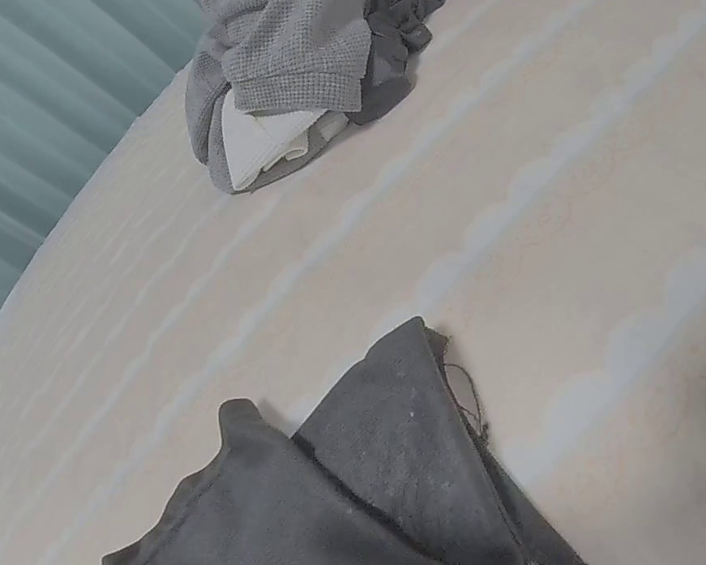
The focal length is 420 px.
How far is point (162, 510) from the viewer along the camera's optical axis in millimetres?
189

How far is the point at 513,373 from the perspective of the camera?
0.443ft

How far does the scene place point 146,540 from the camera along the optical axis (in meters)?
0.164

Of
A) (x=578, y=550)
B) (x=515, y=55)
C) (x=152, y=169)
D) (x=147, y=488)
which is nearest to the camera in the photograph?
(x=578, y=550)

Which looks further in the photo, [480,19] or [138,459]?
[480,19]

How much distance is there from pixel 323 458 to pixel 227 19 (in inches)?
12.67

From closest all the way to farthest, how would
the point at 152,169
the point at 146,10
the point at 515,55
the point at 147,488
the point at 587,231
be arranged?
the point at 587,231 → the point at 147,488 → the point at 515,55 → the point at 152,169 → the point at 146,10

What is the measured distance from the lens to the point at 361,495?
12.4 centimetres

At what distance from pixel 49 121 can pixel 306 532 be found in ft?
5.220

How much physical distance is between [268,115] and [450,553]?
267 mm

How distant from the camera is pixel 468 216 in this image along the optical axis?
18.5 centimetres

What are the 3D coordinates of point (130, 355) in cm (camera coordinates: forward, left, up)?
(30.4, 17.7, -5.3)

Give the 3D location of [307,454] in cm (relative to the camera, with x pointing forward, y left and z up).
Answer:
(14.3, 1.6, -6.2)

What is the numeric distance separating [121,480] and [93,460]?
5.7 centimetres

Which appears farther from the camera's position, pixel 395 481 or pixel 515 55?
pixel 515 55

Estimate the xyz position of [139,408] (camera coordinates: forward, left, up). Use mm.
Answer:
(255, 145, -81)

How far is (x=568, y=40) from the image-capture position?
0.707 feet

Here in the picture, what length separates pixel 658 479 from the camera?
9.3cm

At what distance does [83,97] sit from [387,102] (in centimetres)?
139.6

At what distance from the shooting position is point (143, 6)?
45.06 inches

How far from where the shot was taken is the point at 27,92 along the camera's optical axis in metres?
1.111

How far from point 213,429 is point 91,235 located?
58.7 cm
